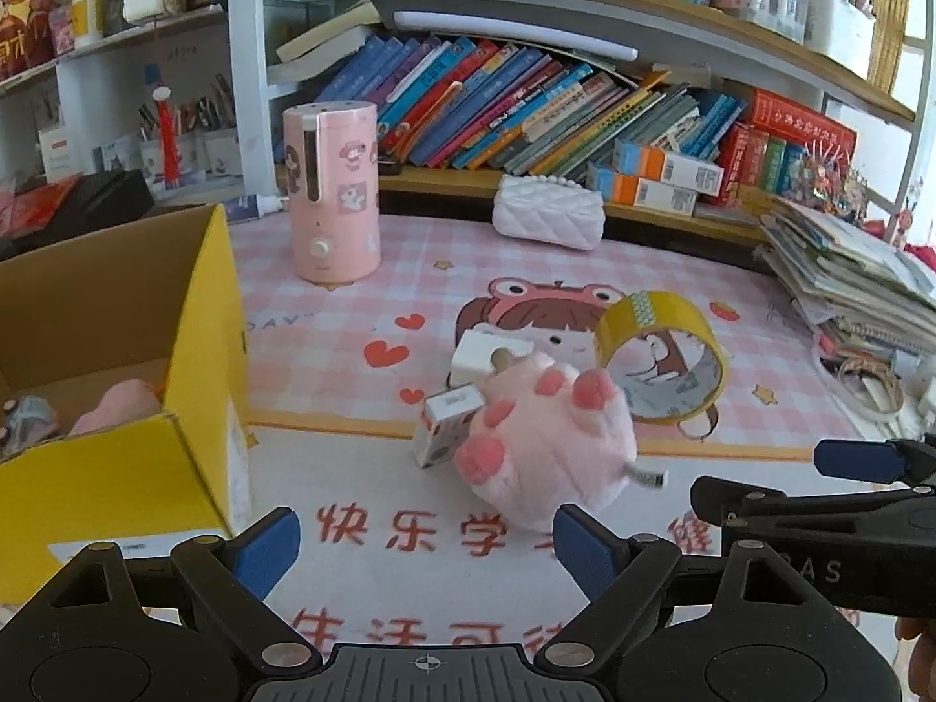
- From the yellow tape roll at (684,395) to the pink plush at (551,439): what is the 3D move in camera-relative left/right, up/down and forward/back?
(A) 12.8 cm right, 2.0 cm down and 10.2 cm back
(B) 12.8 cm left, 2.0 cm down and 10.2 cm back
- B
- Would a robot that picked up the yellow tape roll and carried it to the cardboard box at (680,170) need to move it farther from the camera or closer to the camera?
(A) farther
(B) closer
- A
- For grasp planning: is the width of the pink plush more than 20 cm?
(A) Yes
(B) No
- B
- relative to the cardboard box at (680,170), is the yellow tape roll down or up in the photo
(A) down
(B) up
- A
